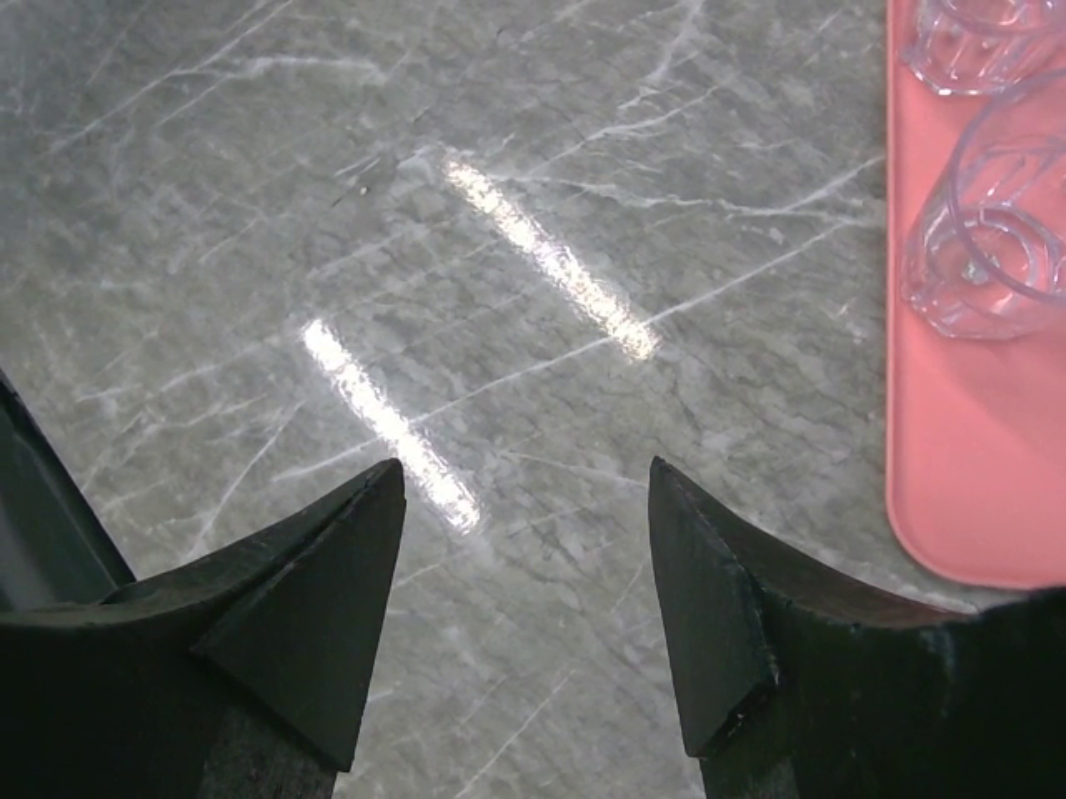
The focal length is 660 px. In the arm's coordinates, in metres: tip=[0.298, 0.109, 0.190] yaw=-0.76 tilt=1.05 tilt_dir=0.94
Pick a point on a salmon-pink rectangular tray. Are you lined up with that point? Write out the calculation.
Salmon-pink rectangular tray: pixel (975, 491)
Where the gripper would land, going straight down: (622, 491)
Gap right in the picture ≈ 0.155 m
Gap up in the picture ≈ 0.000 m
Picture right, in the arm's axes = (cos(yaw), sin(yaw)) = (cos(-0.76), sin(-0.76)) = (0.725, -0.689)
Picture up, in the arm's axes = (-sin(yaw), cos(yaw)) = (0.689, 0.725)
Move = gap right × picture right + gap up × picture up = 0.155 × (0.725, -0.689) + 0.000 × (0.689, 0.725) = (0.112, -0.107) m
Target = tip + move = (0.298, 0.109) + (0.112, -0.107) = (0.410, 0.002) m
Length of the move = √(0.112² + (-0.107)²) = 0.155 m
Lined up (within 0.02 m)? 0.155 ≥ 0.02, so no
